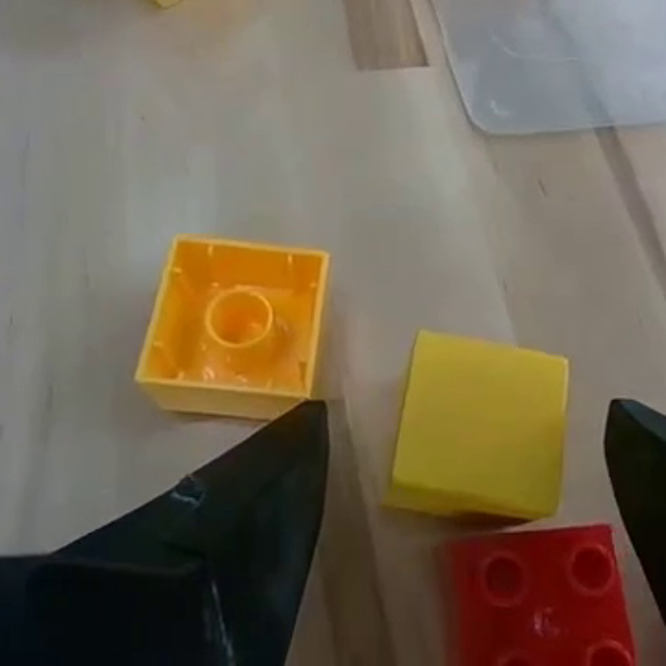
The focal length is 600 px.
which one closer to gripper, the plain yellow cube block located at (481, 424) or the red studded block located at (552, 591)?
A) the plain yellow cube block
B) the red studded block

A)

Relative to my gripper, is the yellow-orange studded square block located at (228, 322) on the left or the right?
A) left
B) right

A)

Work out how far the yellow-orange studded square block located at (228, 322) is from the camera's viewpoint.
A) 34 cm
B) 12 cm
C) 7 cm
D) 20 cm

B)

